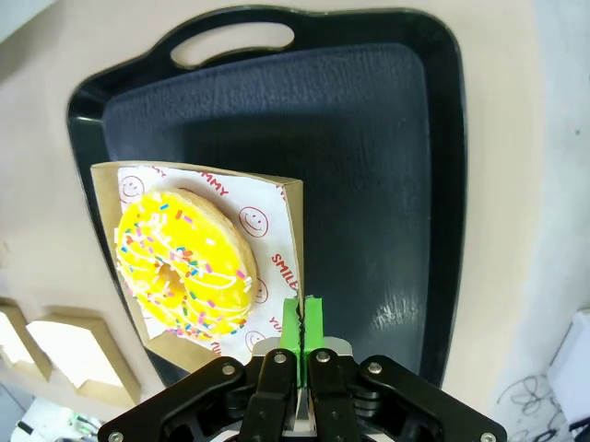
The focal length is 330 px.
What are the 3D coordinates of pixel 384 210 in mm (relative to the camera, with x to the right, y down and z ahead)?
(64, -14, 235)

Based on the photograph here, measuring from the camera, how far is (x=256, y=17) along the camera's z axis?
170 millimetres

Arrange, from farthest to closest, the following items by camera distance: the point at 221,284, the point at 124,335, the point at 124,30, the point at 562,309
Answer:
the point at 562,309, the point at 124,335, the point at 124,30, the point at 221,284

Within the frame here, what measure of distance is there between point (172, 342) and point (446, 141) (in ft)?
0.74

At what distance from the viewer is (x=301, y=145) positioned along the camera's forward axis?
8.88 inches

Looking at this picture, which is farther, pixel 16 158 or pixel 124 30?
pixel 16 158

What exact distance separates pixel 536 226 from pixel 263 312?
0.23 m

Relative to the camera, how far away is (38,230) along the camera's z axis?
0.974ft

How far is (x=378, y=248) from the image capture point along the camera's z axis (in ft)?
0.81

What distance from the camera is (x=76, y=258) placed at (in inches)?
11.91

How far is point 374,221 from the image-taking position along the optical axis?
240 millimetres

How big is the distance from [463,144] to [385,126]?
0.05 meters

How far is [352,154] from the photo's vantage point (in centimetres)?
22.3

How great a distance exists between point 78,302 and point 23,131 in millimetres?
205

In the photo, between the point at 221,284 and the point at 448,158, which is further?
the point at 448,158

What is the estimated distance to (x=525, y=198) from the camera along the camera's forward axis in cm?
21.9

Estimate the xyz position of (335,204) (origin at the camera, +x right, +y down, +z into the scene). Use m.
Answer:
(0.028, -0.017, 0.239)

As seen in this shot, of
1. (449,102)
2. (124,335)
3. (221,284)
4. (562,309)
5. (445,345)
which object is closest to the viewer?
(221,284)

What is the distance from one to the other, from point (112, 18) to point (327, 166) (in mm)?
213

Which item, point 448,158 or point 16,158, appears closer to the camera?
point 448,158

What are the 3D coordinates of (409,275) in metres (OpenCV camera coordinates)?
(0.090, 0.037, 0.253)

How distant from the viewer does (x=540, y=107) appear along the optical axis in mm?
189

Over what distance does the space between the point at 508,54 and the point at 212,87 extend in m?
0.21
